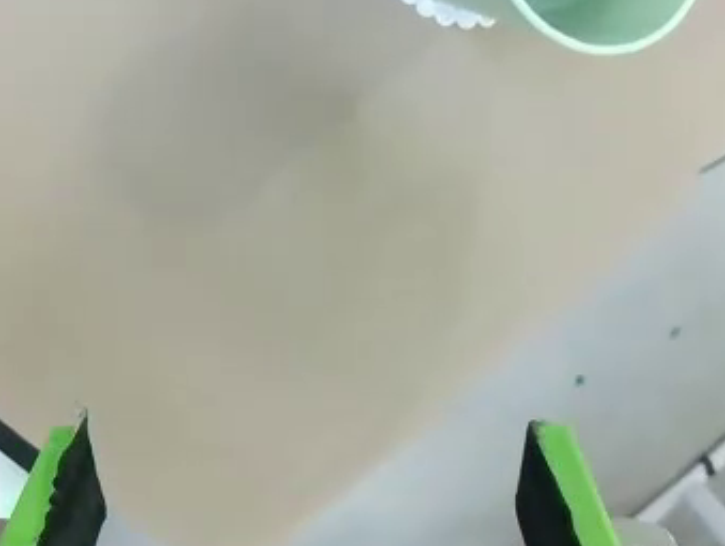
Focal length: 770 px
Is the camera closer to pixel 503,309 than to pixel 602,367? (yes/no)
Answer:
yes
Of pixel 661,234 and pixel 463,61, which one is farther from the camera?
Answer:
pixel 661,234
What distance is pixel 285,519 from the camera at?
Answer:
approx. 0.498 m
